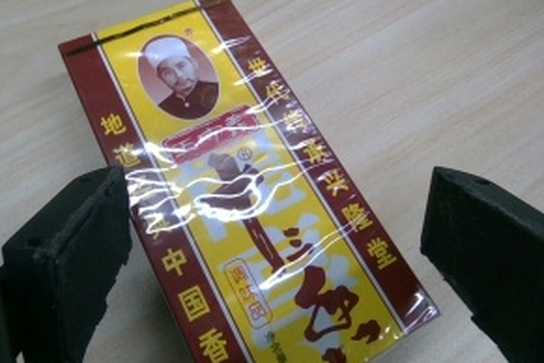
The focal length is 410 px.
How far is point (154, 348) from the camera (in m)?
0.115
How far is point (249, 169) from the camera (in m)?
0.113
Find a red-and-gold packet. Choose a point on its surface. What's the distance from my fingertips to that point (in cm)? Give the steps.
Where the fingertips would meet: at (275, 191), depth ~ 11.4 cm
Red-and-gold packet: at (294, 292), depth ~ 10.0 cm
Forward = object depth - fingertip depth = 10.0 - 11.4 = -1.4 cm
Right of the fingertips ~ 0.4 cm
Down from the fingertips ~ 2.4 cm
Distance = sqrt(forward**2 + right**2 + down**2) = sqrt((-1.4)**2 + 0.4**2 + 2.4**2) = 2.8 cm
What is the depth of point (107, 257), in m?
0.080
